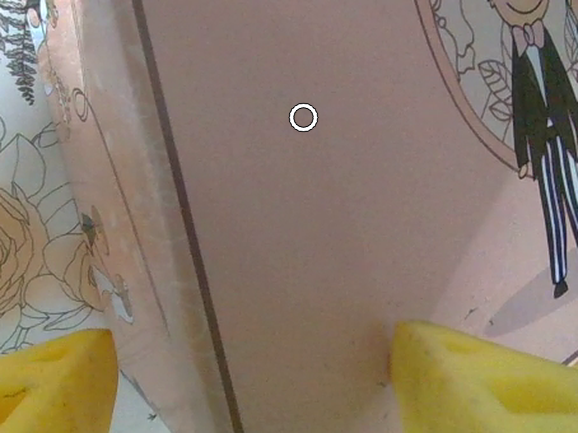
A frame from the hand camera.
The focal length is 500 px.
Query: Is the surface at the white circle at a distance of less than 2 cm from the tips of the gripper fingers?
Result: No
